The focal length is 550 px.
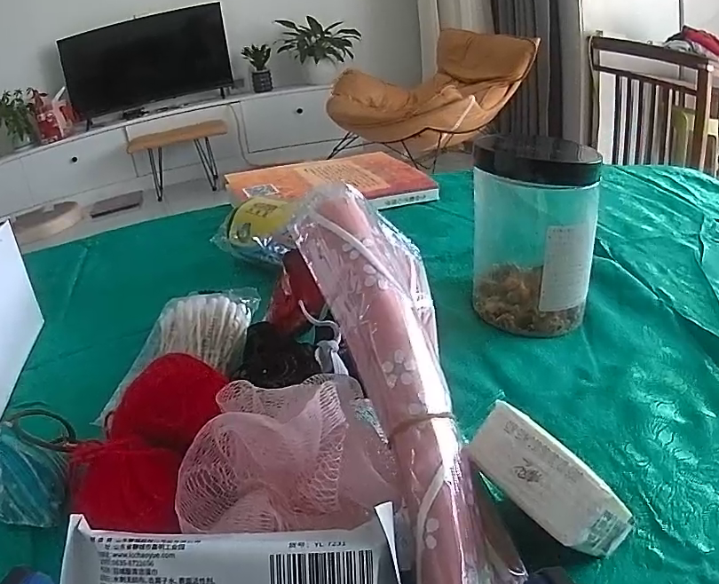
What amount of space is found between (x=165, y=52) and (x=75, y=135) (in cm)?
64.5

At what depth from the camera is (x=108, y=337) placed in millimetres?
388

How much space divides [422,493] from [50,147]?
2.962 meters

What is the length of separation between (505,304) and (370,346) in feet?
0.605

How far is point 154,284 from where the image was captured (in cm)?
46.2

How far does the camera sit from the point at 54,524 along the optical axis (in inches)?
8.47

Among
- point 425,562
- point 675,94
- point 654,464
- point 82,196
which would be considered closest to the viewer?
point 425,562

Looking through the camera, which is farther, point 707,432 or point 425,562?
point 707,432

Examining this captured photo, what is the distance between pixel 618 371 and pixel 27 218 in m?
2.881

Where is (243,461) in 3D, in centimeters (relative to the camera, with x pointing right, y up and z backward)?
(-4.2, -6.1, -18.8)

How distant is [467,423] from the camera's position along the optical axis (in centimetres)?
28.3

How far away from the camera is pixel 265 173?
0.642 m

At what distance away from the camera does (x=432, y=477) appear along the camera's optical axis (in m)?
0.169

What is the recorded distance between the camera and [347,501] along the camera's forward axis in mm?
176

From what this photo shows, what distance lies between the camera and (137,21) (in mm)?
2499

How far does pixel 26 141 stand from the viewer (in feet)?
8.305

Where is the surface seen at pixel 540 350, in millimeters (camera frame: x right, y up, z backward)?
(118, -34, -343)

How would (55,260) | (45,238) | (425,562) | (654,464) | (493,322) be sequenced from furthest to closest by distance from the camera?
(45,238)
(55,260)
(493,322)
(654,464)
(425,562)

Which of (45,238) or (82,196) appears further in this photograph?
(82,196)

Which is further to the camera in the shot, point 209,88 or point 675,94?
point 209,88

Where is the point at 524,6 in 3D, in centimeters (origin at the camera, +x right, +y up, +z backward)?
(83.7, 144.4, -236.7)

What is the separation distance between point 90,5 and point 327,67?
1326 millimetres

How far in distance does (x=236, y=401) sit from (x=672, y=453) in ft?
0.757
